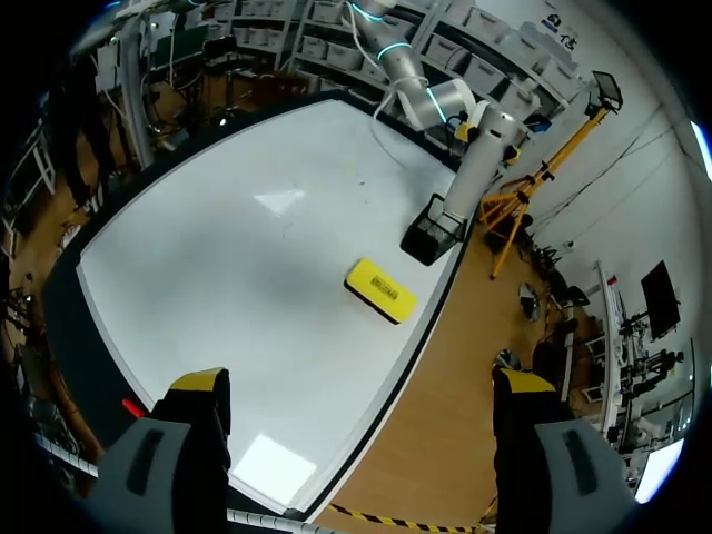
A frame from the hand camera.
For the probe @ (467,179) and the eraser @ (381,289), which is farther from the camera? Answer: the eraser
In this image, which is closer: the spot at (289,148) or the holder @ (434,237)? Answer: the holder @ (434,237)
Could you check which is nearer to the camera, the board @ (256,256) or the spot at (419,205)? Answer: the board @ (256,256)
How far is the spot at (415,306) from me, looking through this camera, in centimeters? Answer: 38.6 centimetres
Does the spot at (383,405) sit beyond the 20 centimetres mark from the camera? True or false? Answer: true
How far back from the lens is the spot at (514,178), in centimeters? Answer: 186.0 centimetres
